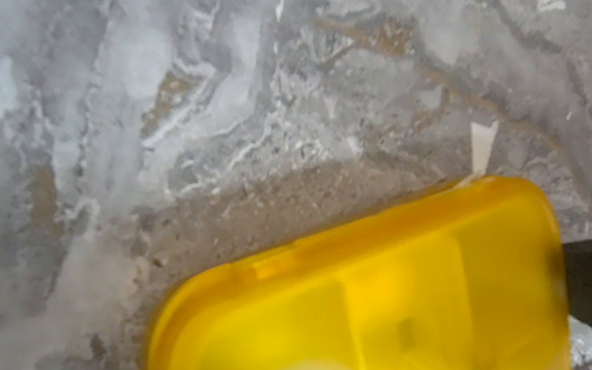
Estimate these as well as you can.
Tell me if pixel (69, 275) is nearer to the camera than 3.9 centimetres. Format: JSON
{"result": false}

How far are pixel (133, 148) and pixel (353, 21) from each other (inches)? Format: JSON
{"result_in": 2.0}

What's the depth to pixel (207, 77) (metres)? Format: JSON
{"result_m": 0.090}

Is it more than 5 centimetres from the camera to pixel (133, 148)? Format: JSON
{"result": true}

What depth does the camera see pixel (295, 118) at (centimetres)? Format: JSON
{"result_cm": 9.8}

